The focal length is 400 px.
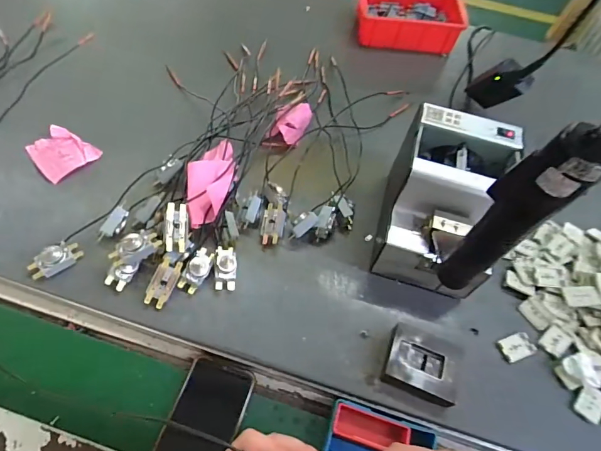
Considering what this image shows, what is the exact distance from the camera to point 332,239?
555 mm

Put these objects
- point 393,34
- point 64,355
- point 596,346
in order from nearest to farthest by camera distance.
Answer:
point 64,355 < point 596,346 < point 393,34

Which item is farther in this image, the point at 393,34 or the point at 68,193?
the point at 393,34

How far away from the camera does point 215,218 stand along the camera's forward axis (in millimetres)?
512

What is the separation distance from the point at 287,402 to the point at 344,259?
0.19 m

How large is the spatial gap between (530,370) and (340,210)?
0.30 meters

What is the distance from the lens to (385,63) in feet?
2.46

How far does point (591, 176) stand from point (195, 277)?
396mm

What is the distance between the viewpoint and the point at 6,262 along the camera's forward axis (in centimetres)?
49.0

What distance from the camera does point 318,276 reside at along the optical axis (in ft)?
1.72

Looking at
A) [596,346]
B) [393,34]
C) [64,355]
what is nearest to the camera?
[64,355]

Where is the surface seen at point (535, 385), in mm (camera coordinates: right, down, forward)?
(282, 192, 491)

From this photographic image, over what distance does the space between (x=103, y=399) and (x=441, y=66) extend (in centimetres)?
79.1

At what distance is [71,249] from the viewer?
49.5cm

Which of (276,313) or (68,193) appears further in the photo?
(68,193)

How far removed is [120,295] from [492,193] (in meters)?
0.42

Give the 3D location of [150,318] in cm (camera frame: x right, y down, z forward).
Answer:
(-17.9, 11.1, 47.0)

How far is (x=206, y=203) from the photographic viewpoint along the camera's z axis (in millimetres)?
505

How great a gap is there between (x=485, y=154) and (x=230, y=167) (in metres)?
0.33

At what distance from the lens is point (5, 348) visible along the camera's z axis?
1.526ft

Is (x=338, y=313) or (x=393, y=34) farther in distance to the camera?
(x=393, y=34)

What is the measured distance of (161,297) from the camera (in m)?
0.47

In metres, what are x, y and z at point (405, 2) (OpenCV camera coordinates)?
(0.209, -0.446, 0.806)
